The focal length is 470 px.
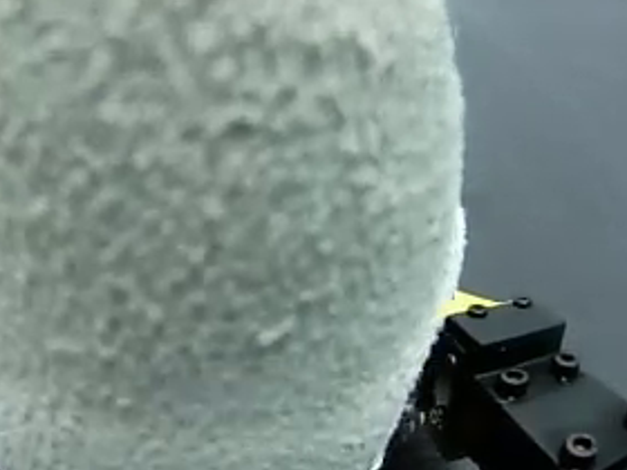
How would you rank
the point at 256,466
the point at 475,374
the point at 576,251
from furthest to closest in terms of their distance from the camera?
the point at 576,251, the point at 475,374, the point at 256,466

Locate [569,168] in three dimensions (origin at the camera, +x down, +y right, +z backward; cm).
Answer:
(-2.1, 11.4, -18.6)

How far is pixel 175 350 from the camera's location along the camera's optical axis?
4.6cm

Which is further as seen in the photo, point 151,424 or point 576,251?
point 576,251

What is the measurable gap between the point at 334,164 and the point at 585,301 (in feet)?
0.485

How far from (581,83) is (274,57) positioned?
25.1 centimetres

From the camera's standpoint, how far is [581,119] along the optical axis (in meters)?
0.207

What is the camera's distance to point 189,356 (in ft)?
0.155

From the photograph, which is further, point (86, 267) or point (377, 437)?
point (377, 437)

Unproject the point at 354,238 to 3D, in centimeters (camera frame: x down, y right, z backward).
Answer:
(0.0, 0.4, -4.8)

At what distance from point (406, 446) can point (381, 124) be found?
0.104 meters

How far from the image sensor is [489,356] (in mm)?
77

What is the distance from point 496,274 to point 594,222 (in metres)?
0.057

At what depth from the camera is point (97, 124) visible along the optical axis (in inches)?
1.38

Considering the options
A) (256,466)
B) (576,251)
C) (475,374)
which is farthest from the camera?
(576,251)

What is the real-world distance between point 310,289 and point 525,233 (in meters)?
0.141

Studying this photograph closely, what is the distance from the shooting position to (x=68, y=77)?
0.107ft

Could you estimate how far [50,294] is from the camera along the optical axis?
0.135 feet

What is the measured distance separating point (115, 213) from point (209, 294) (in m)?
0.012

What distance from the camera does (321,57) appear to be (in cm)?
3.9

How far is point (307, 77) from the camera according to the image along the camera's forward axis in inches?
1.53

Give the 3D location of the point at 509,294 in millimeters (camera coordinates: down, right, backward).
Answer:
(23, 66, -150)
